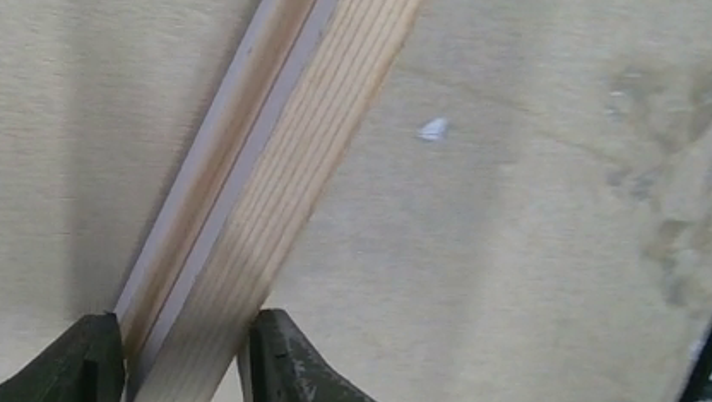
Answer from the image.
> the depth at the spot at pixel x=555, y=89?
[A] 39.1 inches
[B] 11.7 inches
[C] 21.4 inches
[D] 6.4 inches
[D] 6.4 inches
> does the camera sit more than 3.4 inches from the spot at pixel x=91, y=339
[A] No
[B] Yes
[B] Yes
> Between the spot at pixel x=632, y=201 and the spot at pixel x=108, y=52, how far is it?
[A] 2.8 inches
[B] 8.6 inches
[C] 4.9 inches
[C] 4.9 inches
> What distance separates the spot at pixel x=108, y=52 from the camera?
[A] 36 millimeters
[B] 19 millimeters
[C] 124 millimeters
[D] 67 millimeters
[C] 124 millimeters
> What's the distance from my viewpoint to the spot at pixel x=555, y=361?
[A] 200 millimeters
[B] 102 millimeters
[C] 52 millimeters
[A] 200 millimeters
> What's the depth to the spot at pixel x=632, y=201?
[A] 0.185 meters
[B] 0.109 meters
[A] 0.185 meters
